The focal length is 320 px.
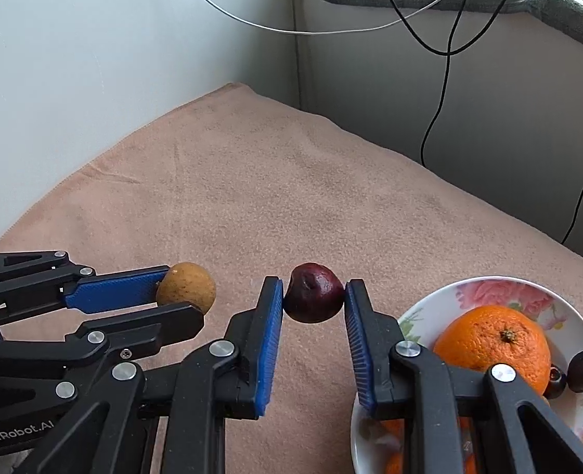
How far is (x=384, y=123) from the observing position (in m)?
0.446

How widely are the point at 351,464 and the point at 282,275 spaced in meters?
0.141

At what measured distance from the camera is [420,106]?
0.379m

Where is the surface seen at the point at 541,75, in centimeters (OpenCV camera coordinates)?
(27.2, -16.9, 23.4)

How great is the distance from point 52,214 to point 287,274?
0.283m

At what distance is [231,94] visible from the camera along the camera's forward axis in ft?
1.334

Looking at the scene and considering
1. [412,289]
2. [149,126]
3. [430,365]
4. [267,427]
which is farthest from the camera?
[149,126]

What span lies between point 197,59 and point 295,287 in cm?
37.6

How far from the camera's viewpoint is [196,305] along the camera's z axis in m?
0.132

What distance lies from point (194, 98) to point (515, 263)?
429 mm

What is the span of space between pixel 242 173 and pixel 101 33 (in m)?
0.230

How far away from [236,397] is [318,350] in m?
0.136

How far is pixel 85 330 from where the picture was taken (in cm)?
10.2

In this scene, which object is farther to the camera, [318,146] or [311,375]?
[318,146]

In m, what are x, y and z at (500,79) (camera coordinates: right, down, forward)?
(0.239, -0.175, 0.276)

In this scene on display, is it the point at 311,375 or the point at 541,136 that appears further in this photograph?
the point at 541,136

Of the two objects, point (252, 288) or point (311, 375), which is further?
point (252, 288)

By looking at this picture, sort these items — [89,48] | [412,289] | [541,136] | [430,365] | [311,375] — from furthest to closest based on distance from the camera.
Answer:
[541,136]
[89,48]
[412,289]
[311,375]
[430,365]

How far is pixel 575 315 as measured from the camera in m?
0.149

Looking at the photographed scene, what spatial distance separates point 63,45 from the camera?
224 mm

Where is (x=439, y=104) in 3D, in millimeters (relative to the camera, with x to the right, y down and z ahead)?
(191, -169, 356)

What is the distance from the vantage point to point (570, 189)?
0.280 meters

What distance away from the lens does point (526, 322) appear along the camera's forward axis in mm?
133
